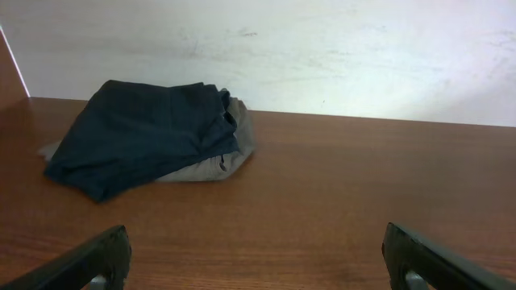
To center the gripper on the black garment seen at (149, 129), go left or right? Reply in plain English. Should be left.
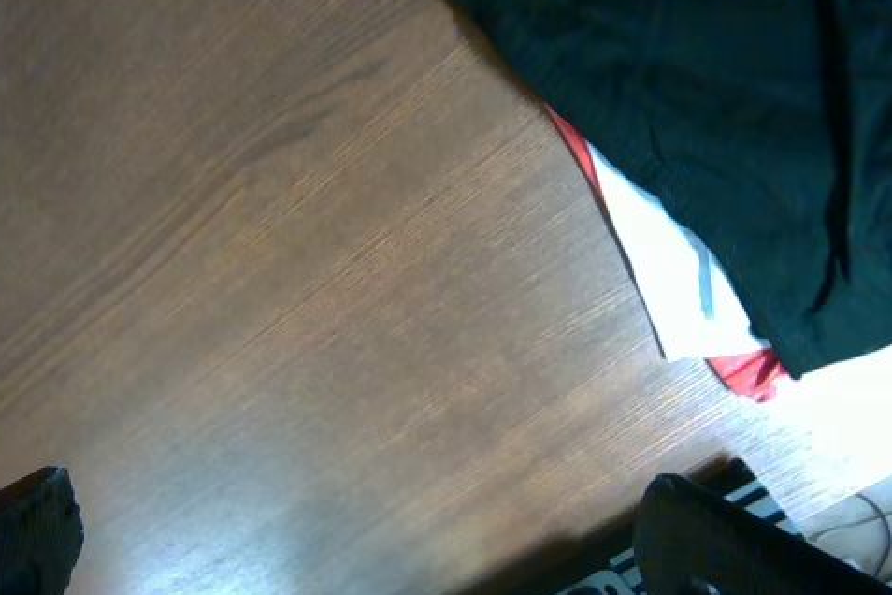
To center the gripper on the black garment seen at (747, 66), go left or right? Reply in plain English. Should be right.
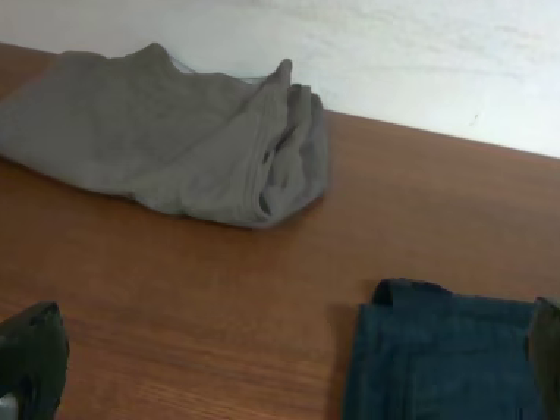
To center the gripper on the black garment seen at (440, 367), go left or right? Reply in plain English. Should be right.
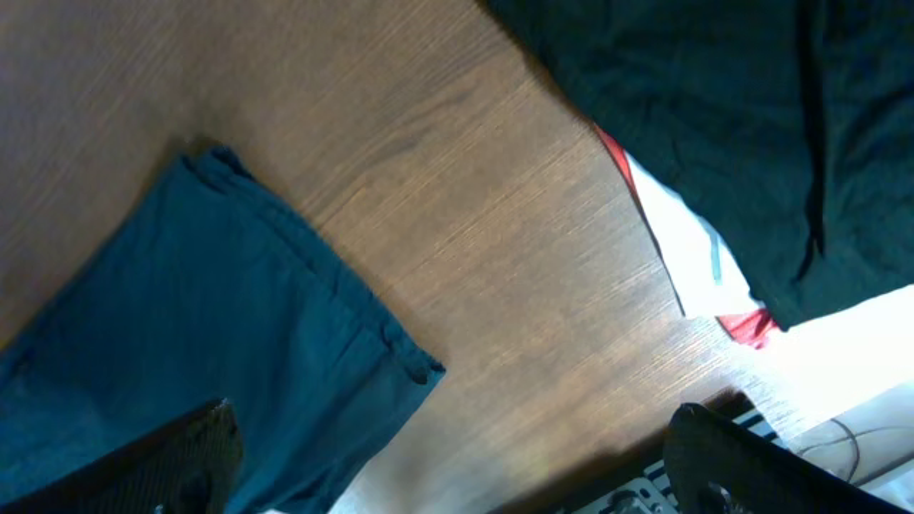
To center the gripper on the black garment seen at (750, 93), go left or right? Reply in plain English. Should be right.
